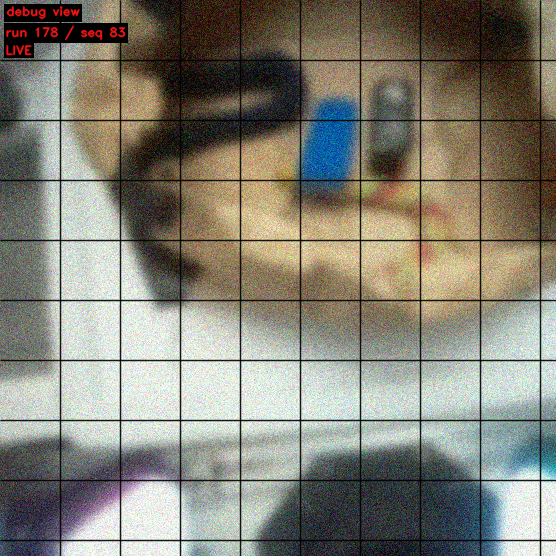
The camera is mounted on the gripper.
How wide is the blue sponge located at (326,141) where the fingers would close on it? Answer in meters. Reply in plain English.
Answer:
Approximately 0.028 m.
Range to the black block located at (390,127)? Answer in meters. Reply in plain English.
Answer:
0.251 m or so.
